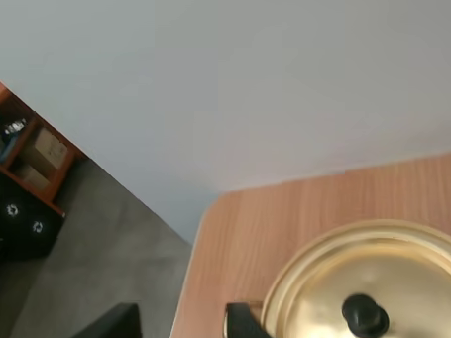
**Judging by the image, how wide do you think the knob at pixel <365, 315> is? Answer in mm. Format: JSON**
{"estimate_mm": 33}

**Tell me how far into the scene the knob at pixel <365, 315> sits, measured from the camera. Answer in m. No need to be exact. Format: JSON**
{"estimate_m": 0.25}

